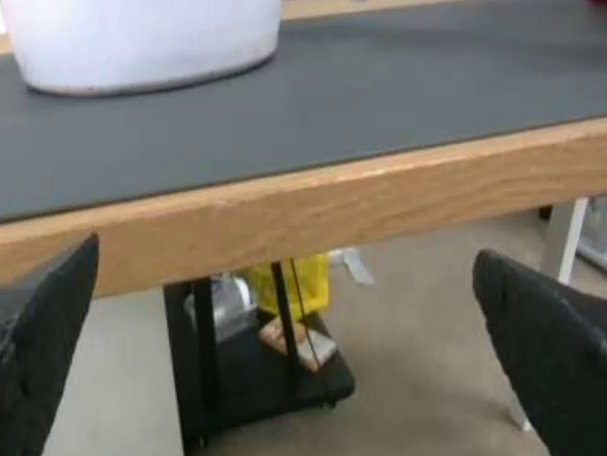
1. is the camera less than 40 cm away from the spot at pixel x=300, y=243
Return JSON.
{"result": true}
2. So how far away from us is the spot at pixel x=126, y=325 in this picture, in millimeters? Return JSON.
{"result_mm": 923}
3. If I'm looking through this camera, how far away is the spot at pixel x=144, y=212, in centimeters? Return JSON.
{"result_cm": 17.9}
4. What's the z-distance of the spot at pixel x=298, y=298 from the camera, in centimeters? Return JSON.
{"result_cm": 133.9}
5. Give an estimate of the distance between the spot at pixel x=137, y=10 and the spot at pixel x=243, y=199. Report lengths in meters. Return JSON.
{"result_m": 0.144}
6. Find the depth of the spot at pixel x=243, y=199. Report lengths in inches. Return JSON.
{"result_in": 7.5}
